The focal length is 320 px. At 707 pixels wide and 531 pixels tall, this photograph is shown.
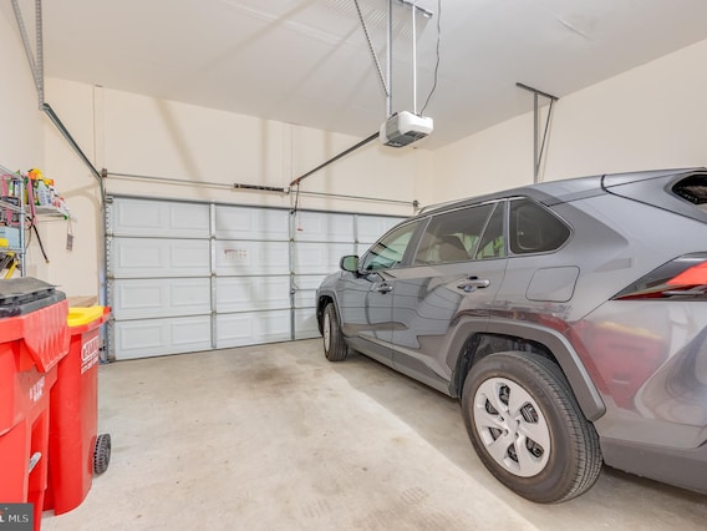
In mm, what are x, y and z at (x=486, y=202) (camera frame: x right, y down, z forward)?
(881, -419, 2132)

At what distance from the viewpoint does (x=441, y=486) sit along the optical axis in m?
1.77

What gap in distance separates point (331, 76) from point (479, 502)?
4452 mm

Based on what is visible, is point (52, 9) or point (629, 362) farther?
point (52, 9)

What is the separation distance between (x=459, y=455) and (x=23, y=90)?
5.28m

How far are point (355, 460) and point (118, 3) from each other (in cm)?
425

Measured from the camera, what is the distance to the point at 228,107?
478cm

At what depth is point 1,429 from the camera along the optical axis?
996 millimetres

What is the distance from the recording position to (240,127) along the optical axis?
16.4ft

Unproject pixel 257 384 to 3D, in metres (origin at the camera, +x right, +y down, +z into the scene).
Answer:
(-1.02, 1.25, 3.29)

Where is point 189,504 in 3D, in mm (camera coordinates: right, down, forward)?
(-856, 1243, 1629)

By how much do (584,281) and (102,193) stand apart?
5262 mm

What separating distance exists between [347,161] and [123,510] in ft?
18.0

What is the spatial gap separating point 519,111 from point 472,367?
4.55 meters

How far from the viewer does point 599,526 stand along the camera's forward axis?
1504 mm

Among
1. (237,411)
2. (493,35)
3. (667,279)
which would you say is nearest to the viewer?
(667,279)

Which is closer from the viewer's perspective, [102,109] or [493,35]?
[493,35]

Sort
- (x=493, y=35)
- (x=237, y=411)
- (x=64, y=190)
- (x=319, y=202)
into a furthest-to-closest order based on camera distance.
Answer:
(x=319, y=202) > (x=64, y=190) > (x=493, y=35) > (x=237, y=411)

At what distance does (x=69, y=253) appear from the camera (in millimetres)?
4019

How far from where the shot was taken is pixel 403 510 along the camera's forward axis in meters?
1.59

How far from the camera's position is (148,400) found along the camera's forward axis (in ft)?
9.51

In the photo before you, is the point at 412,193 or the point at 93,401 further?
the point at 412,193

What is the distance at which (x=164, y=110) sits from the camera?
451 cm
